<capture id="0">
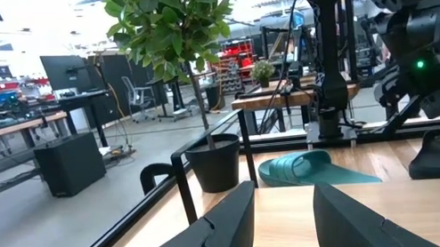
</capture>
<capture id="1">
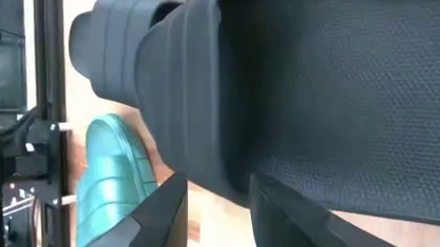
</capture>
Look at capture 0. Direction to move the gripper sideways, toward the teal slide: right.
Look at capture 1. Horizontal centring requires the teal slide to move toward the right.
